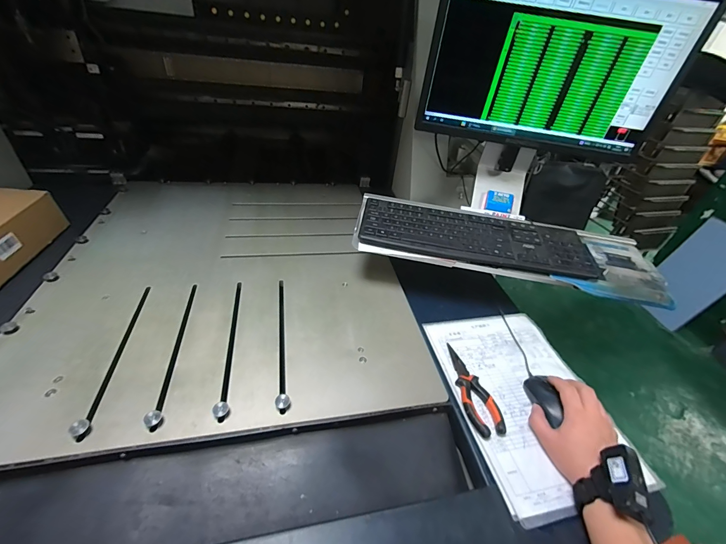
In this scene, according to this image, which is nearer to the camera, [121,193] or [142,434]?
[142,434]

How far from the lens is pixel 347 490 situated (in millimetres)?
407

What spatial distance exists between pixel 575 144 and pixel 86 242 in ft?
3.331

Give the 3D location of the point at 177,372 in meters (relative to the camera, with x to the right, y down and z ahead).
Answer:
(-0.267, 0.145, 0.468)

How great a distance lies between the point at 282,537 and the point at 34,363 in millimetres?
420

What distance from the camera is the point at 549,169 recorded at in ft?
7.173

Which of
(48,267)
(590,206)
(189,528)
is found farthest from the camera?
(590,206)

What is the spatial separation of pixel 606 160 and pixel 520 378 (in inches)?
96.89

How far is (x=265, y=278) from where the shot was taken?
649 mm

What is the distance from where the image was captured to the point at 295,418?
1.428 feet

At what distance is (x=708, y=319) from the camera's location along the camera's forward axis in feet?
6.105

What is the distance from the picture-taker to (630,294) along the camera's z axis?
1.946 ft

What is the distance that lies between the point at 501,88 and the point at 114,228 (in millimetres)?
863

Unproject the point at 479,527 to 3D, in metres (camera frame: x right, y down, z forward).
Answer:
(0.133, 0.292, 0.371)

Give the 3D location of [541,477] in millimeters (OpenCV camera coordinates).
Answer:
(228, 263, 416)

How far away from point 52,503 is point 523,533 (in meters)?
0.530

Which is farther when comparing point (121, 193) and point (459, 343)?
point (121, 193)

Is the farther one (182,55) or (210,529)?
(182,55)

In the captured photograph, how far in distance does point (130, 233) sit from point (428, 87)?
0.700 meters

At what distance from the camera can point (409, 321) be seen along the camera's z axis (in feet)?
1.926

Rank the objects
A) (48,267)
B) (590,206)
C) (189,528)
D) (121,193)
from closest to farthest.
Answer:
(189,528) < (48,267) < (121,193) < (590,206)

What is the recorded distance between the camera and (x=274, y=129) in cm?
180.5

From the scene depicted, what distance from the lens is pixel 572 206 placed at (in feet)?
7.274
